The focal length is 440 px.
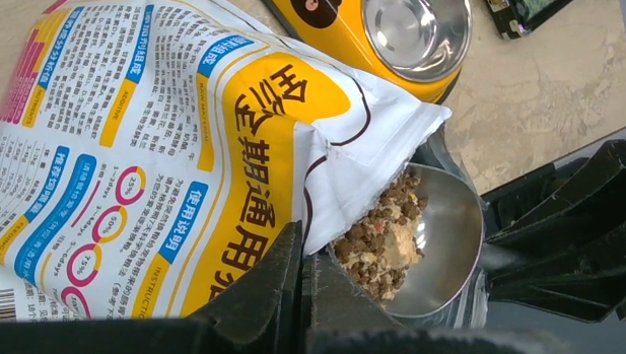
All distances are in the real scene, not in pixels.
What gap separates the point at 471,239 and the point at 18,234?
0.814 feet

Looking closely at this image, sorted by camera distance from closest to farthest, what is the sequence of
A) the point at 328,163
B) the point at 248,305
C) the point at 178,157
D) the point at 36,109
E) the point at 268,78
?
the point at 248,305 < the point at 328,163 < the point at 268,78 < the point at 178,157 < the point at 36,109

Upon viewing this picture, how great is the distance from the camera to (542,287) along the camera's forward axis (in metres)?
0.26

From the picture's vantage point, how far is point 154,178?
0.20 metres

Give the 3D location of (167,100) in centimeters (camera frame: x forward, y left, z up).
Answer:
(20.5, 6.8, 3.6)

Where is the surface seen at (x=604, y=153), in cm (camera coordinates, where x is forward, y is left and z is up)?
(23.3, -16.1, 1.3)

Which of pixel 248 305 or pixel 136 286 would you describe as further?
pixel 136 286

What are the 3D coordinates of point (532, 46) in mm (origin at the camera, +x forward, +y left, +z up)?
(584, -304, 181)

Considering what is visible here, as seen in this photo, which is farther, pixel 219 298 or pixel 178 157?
pixel 178 157

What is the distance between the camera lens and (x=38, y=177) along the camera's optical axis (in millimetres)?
236

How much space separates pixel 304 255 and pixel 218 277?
2.87 inches

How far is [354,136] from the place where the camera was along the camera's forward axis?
0.17 m

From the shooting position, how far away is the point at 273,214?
0.544 ft

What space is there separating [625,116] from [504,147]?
27.8 cm

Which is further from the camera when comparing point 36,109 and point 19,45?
point 19,45

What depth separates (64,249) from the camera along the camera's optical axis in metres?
0.22

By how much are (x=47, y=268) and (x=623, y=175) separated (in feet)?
0.98

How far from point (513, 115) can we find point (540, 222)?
0.35 metres

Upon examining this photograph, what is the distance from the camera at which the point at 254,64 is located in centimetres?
17.9

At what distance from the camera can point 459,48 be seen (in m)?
0.47

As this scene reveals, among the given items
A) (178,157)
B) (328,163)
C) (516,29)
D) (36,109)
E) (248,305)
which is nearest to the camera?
(248,305)

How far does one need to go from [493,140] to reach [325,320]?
21.37 inches

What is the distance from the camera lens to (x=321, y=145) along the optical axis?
5.84 inches
